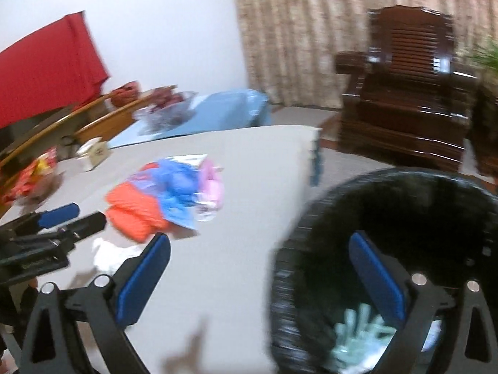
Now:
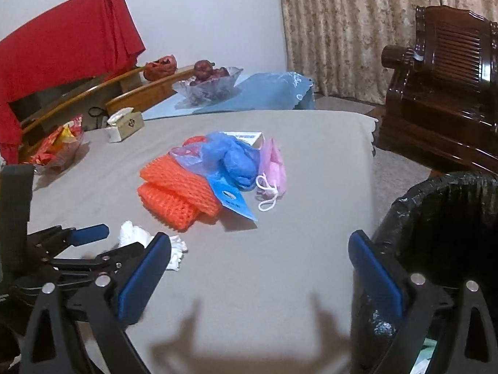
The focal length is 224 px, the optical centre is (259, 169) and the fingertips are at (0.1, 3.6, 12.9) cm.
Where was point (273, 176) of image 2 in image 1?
[211, 192]
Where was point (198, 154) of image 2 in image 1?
[151, 178]
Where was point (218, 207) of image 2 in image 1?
[166, 222]
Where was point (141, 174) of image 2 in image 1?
[107, 198]
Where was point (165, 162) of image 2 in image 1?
[125, 187]
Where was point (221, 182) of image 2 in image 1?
[168, 200]
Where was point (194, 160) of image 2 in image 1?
[147, 184]
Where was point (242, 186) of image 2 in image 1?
[186, 202]
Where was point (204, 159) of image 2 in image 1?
[155, 183]
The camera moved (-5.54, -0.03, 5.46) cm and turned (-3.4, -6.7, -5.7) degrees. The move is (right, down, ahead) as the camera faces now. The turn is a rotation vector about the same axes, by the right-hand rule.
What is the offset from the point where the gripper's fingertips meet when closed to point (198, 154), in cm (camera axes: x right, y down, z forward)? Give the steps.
Match in image 1: (151, 178)
Lens distortion: too large to triangulate
Depth by eye ≈ 31.4 cm
Right of the camera ≈ -8.8 cm
Down from the camera ≈ -2.2 cm
Offset = (right, down, depth) − fingertips = (-8.8, -2.2, 31.4) − (0.1, 3.6, 12.9) = (-8.9, -5.8, 18.5) cm
Between the fingers? no
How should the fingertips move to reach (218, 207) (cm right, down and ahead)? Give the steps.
Match in image 1: (166, 222)
Lens distortion: too large to triangulate
Depth by eye ≈ 26.0 cm
Right of the camera ≈ -4.9 cm
Down from the camera ≈ 4.6 cm
Offset = (right, down, depth) − fingertips = (-4.9, 4.6, 26.0) − (0.1, 3.6, 12.9) = (-5.0, 1.0, 13.1) cm
Between the fingers? no
